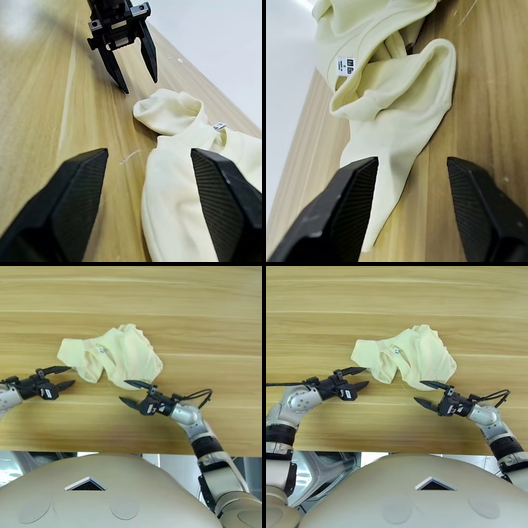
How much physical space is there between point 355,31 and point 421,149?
11.6 cm

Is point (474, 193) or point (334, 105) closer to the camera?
point (474, 193)

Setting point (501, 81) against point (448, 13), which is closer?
point (501, 81)

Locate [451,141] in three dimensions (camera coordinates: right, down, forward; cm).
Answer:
(3.8, 0.7, 11.0)

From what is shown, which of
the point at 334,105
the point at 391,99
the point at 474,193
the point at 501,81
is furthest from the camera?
the point at 334,105

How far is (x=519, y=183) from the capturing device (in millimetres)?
73

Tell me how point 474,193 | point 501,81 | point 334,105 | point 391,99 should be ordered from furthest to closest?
point 334,105, point 391,99, point 501,81, point 474,193

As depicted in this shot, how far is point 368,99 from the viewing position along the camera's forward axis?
0.412 feet

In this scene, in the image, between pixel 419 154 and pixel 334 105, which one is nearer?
pixel 419 154

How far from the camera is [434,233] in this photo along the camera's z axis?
0.10 meters

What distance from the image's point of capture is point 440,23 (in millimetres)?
154

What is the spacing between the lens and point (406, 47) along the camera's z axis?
0.17 metres

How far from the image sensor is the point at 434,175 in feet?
0.37

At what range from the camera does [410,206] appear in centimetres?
12.3

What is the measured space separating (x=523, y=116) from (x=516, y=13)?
66 mm

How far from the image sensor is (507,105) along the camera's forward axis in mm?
88

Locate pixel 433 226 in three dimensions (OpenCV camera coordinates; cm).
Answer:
(2.4, 6.3, 10.3)

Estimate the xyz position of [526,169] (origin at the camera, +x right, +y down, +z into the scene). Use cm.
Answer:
(6.1, 1.8, 7.3)

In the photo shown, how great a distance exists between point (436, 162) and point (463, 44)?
90mm

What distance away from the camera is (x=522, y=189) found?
71 mm

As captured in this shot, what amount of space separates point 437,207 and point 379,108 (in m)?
0.08

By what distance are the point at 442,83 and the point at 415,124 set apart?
0.04 m

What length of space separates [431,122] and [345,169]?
68 millimetres
